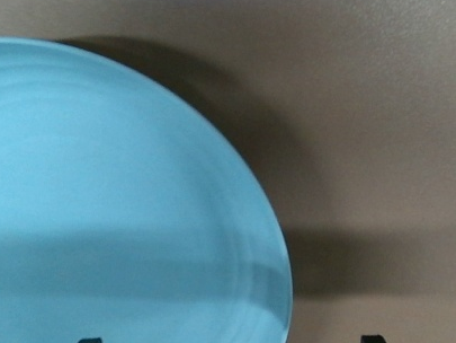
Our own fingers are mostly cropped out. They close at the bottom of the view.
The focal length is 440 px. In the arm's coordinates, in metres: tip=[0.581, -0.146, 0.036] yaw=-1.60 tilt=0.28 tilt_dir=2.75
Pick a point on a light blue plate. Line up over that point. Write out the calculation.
Light blue plate: pixel (76, 207)
Where the gripper would land: (245, 287)
Error right in the image ≈ -0.076 m
Error up in the image ≈ 0.035 m
Image right, in the arm's axes = (cos(yaw), sin(yaw)) = (cos(-1.60), sin(-1.60)) = (-0.029, -1.000)
Image up, in the arm's axes = (-sin(yaw), cos(yaw)) = (1.000, -0.029)
Move = error right * image right + error up * image up = -0.076 * (-0.029, -1.000) + 0.035 * (1.000, -0.029) = (0.037, 0.075) m
Goal = tip + move = (0.581, -0.146) + (0.037, 0.075) = (0.618, -0.071) m
Distance to move = sqrt(0.037^2 + 0.075^2) = 0.084 m
Lined up already (within 0.02 m)? 0.084 >= 0.02, so no
